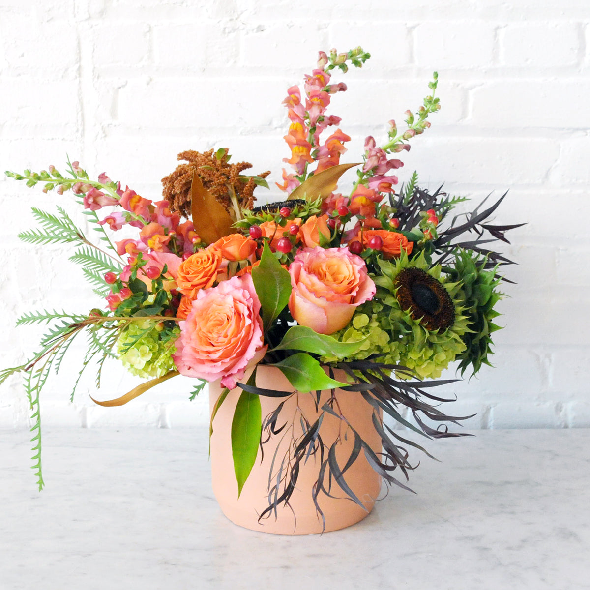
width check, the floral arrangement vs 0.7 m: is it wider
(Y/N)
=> N
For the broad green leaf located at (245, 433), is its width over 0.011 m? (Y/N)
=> Y
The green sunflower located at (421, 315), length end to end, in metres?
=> 0.107 m
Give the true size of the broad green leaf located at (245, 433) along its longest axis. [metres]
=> 0.106 m
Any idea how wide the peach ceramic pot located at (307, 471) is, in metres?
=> 0.155 m
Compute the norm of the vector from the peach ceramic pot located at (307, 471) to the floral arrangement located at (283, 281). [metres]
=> 0.183 m
